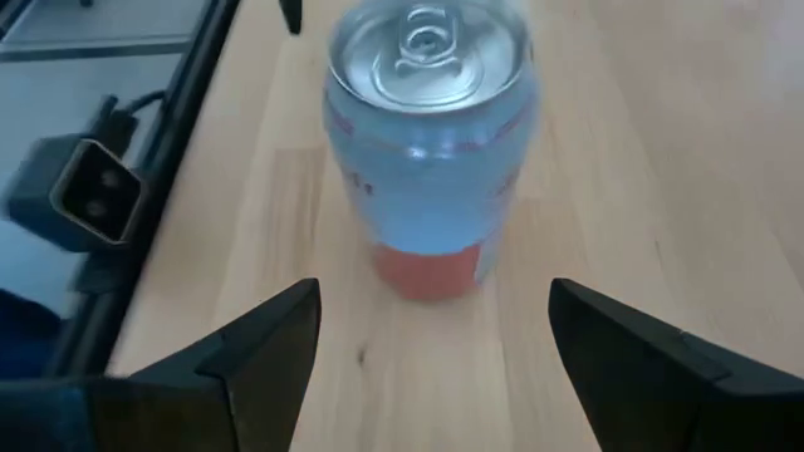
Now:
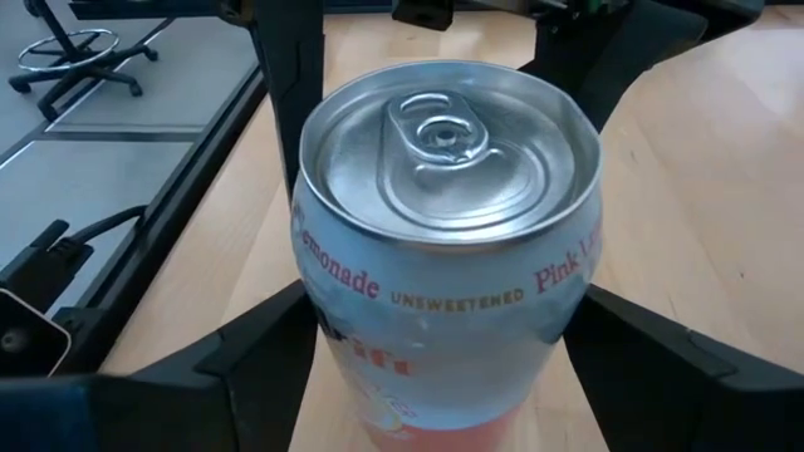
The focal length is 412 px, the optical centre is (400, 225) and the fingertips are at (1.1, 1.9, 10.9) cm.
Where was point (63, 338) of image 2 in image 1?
[138, 182]
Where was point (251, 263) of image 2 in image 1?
[264, 131]
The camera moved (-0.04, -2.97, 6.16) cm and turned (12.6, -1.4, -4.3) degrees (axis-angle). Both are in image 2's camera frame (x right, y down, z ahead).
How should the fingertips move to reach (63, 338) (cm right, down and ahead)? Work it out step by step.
Match in image 1: (138, 182)
Lens distortion: small
Corrected for the turn = (138, 182) rotated by (-12.6, 1.4, 4.3) degrees = (153, 254)
Disparity in x = 153 - 63 = 90 px
Pixels from centre = 153 - 400 = -247 px
Depth = (focal length * move right - pixels from centre * move ahead) / disparity = (412 * (-0.04) - (-247) * 6.16) / 90 = (-16.48 - (-1521.52)) / 90 = 1505.04 / 90 = 16.7 cm
Right of the camera ~ -13.8 cm
Down from the camera ~ 4.7 cm
From the fingertips = (right, down, depth) - fingertips = (-13.8, 4.7, 16.7) - (1.1, 1.9, 10.9) = (-14.9, 2.8, 5.8) cm
Between the fingers? no
